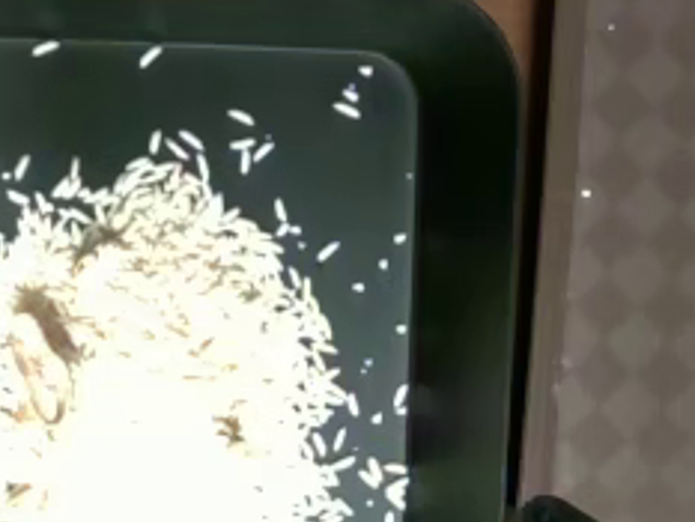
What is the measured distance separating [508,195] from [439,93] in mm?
34

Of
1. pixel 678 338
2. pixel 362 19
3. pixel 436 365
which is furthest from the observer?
pixel 678 338

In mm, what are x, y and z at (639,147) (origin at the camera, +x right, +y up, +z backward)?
(75, 30, -269)

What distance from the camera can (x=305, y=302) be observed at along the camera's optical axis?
0.250 m

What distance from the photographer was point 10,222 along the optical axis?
0.230 meters

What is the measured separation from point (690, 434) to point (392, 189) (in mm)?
104

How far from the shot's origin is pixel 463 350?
0.248 metres

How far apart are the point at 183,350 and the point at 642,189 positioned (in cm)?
12.7

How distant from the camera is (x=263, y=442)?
250mm

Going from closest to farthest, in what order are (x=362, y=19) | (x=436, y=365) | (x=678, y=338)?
(x=362, y=19)
(x=436, y=365)
(x=678, y=338)

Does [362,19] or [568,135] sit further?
[568,135]

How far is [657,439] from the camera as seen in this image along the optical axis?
277 millimetres

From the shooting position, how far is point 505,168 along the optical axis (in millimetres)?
228

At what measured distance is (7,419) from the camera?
233mm

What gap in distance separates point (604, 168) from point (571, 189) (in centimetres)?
1.0

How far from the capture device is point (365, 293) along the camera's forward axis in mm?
254

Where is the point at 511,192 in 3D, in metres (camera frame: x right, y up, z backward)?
(0.036, 0.016, -0.227)

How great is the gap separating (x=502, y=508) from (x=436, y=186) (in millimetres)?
79

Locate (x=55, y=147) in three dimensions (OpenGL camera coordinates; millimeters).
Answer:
(-72, 28, -231)

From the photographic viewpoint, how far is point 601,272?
26.9cm

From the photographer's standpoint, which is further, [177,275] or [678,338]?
[678,338]

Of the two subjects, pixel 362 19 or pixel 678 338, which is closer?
pixel 362 19

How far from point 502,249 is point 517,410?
5.3cm
